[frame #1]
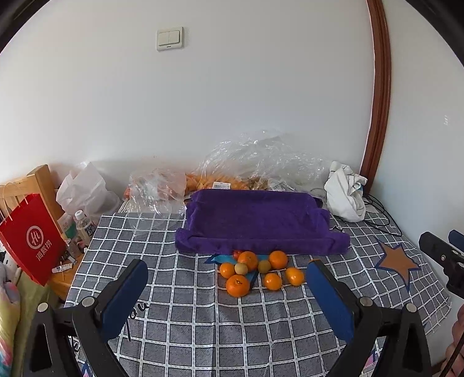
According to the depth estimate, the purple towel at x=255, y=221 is 492 mm from the camera.
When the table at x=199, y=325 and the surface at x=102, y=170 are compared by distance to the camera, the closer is the table at x=199, y=325.
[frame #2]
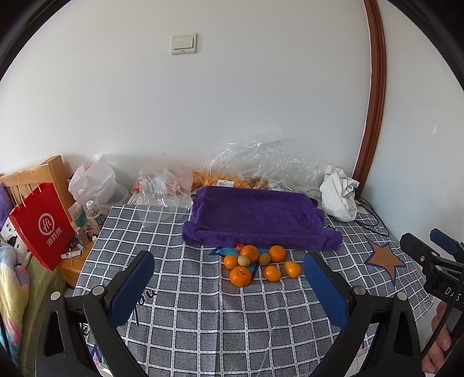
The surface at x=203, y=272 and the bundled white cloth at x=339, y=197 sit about 467 mm from each other.
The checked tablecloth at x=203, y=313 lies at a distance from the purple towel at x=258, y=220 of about 296 mm.
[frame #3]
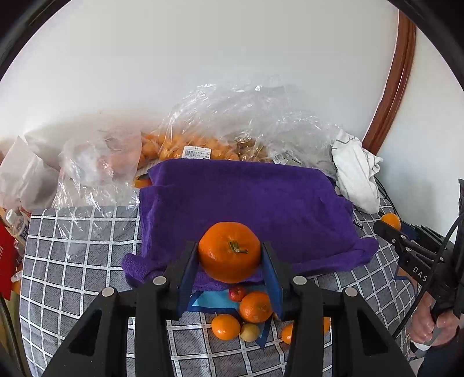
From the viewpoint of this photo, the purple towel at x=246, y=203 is 307 mm away.
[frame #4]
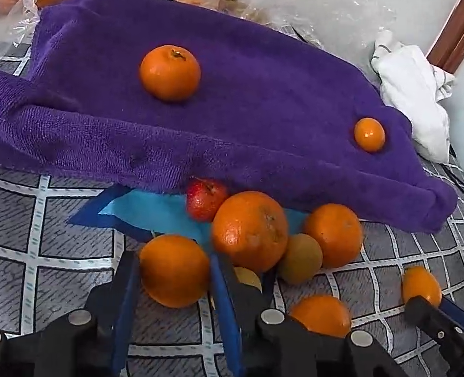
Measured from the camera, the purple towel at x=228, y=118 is 222 mm away.
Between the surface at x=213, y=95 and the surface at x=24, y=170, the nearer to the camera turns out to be the surface at x=24, y=170.
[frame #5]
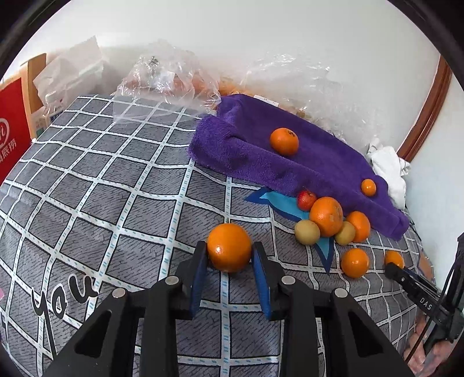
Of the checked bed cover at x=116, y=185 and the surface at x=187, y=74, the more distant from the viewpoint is the surface at x=187, y=74.
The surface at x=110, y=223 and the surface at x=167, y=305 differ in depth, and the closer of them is the surface at x=167, y=305.
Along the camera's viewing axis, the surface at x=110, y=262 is 96 mm out.
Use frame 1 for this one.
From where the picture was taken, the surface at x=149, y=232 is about 441 mm away.
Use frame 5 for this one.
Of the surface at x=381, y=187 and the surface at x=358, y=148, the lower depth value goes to the surface at x=381, y=187.
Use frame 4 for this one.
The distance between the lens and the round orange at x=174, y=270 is 116 mm.
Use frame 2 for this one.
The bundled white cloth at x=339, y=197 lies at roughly 499 mm from the camera.
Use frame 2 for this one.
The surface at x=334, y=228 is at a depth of 471 mm.
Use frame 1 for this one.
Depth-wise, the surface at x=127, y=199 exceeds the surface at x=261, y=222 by 77 mm.
